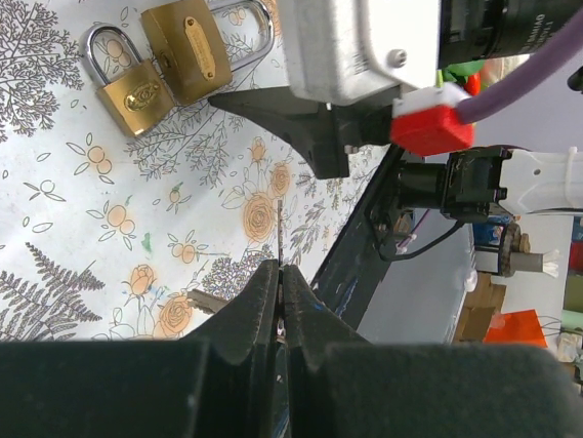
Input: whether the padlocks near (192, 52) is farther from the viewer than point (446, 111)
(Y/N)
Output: Y
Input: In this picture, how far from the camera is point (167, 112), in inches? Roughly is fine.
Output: 10
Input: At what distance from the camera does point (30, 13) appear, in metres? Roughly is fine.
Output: 0.19
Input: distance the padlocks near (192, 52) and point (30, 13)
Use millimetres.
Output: 86
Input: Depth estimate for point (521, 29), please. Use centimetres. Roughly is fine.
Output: 18
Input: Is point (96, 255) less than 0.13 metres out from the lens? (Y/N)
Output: N
